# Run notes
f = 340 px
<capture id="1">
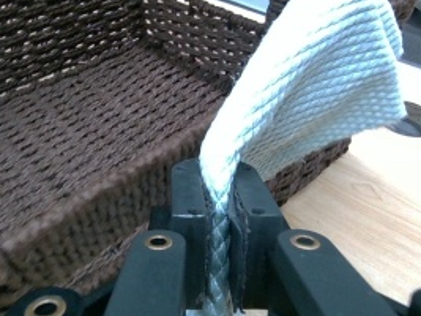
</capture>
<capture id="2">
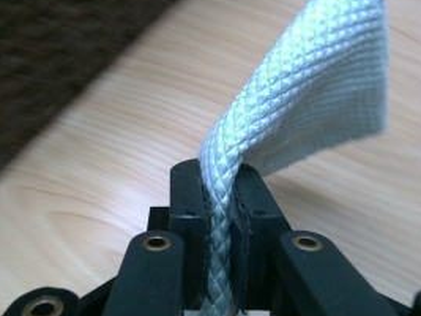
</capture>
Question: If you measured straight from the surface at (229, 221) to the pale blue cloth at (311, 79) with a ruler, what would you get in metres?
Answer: around 0.043 m

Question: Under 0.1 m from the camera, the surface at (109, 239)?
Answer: no

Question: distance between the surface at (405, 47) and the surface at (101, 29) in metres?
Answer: around 0.198 m

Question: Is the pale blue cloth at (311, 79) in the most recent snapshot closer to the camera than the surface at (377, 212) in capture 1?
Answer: yes

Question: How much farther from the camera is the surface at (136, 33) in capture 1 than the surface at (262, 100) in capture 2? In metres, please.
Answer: 0.312 m

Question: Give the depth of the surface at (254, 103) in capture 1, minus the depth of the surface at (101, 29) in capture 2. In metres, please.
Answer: -0.116 m

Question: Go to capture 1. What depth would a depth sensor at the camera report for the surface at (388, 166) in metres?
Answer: around 0.272 m

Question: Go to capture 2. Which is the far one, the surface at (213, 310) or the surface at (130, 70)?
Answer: the surface at (130, 70)

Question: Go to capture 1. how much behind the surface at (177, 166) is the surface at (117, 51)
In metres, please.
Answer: around 0.288 m

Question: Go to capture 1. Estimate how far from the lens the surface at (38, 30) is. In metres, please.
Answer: around 0.328 m

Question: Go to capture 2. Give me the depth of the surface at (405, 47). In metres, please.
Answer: around 0.237 m

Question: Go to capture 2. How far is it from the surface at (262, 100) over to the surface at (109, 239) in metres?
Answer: around 0.114 m

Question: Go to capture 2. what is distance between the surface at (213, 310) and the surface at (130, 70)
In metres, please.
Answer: around 0.183 m

